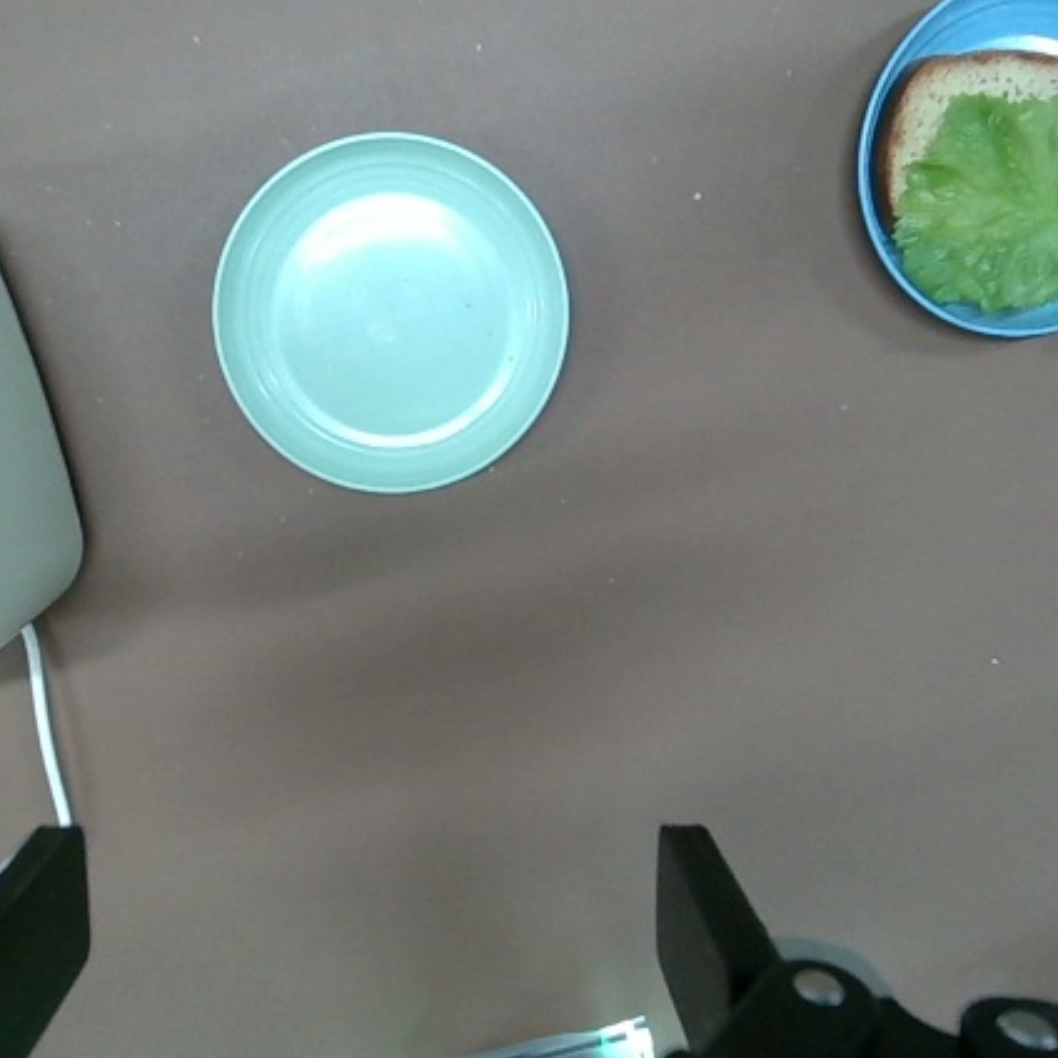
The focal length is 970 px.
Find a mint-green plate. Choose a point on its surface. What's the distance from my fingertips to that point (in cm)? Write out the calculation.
Where the fingertips would meet: at (376, 845), depth ≈ 16.4 cm
Mint-green plate: at (393, 288), depth ≈ 55.4 cm
Forward = object depth − fingertip depth = 55.4 − 16.4 = 39.0 cm
Right of the fingertips ≈ -1.5 cm
Down from the fingertips ≈ -17.2 cm
Straight-line distance = √(forward² + right² + down²) = √(39.0² + (-1.5)² + (-17.2)²) = 42.7 cm
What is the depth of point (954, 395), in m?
0.579
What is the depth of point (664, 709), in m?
0.615
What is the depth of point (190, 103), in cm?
53.5
